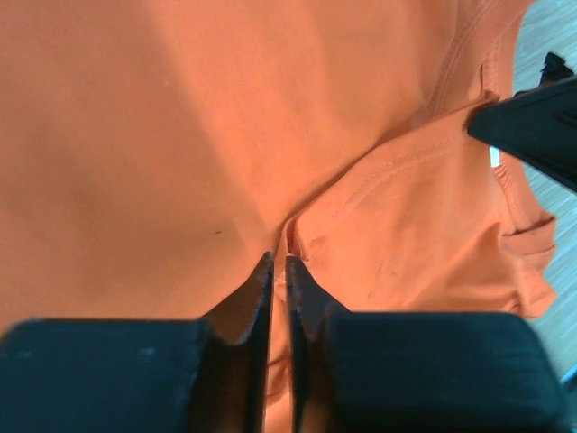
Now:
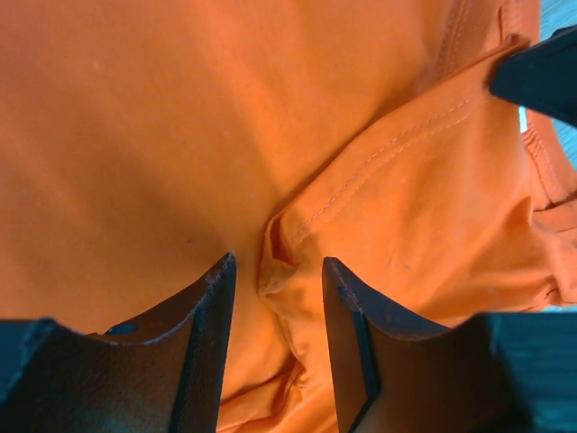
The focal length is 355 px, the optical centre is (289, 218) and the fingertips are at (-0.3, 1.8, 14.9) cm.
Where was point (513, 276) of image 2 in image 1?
[484, 289]
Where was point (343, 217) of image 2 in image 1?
[346, 224]
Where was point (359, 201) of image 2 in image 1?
[360, 212]
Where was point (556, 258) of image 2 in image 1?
[519, 276]
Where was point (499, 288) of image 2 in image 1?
[471, 299]
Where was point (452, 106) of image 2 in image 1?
[438, 141]
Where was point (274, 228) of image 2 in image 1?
[290, 228]
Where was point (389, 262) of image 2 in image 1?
[380, 267]
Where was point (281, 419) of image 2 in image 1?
[282, 396]
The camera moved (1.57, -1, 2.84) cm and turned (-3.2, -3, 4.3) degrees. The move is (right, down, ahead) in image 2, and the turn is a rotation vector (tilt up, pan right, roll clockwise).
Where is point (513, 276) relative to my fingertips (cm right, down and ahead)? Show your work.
Same point in image 1: (484, 289)
Lens distortion: small
Corrected for the turn = (484, 289) rotated by (3.2, 3, -4.3) degrees = (511, 255)
Shift in y = 255 − 276 = -21 px
Pixels from centre = 255 − 218 = 37 px
Depth = (focal length × move down − pixels from centre × move ahead) / shift = (355 × (-1) − 37 × 2.84) / (-21) = (-355 − 105.08) / (-21) = -460.08 / (-21) = 21.9 cm
Right of the camera ≈ 14.0 cm
Down from the camera ≈ 3.6 cm
From the fingertips = (right, down, depth) − fingertips = (14.0, 3.6, 21.9) − (-0.3, 1.8, 14.9) = (14.3, 1.8, 7.0) cm
Is that point where the fingertips would close? no
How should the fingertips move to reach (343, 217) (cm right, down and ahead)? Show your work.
Same point in image 1: (346, 224)
Lens distortion: small
Corrected for the turn = (346, 224) rotated by (3.2, 3, -4.3) degrees = (365, 199)
Shift in x = 365 − 343 = 22 px
Pixels from centre = 365 − 289 = 76 px
Depth = (focal length × move right − pixels from centre × move ahead) / shift = (355 × 1.57 − 76 × 2.84) / 22 = (557.35 − 215.84) / 22 = 341.51 / 22 = 15.5 cm
Right of the camera = (x − centre x) × depth / focal length = (343 − 289) × 15.5 / 355 = 2.4 cm
Down from the camera = (y − centre y) × depth / focal length = (217 − 218) × 15.5 / 355 = 0.0 cm
From the fingertips = (right, down, depth) − fingertips = (2.4, 0.0, 15.5) − (-0.3, 1.8, 14.9) = (2.7, -1.8, 0.6) cm
Is that point where the fingertips would close? no
